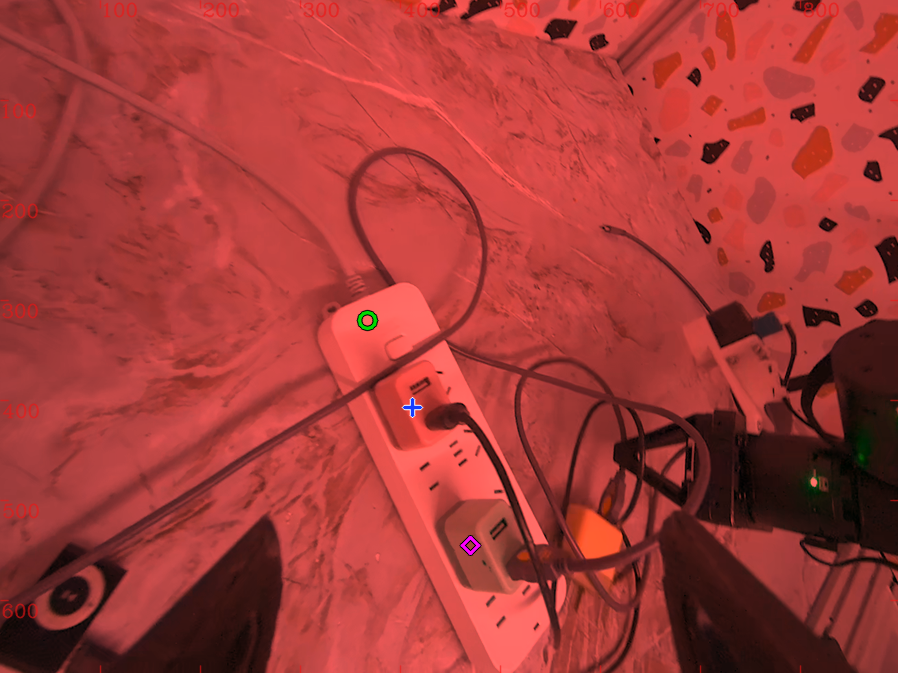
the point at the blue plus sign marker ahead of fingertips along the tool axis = 130 mm
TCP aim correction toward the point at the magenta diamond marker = Right 0 mm; down 147 mm
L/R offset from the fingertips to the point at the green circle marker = Left 67 mm
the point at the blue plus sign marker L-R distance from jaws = Left 31 mm
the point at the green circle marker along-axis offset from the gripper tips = 197 mm
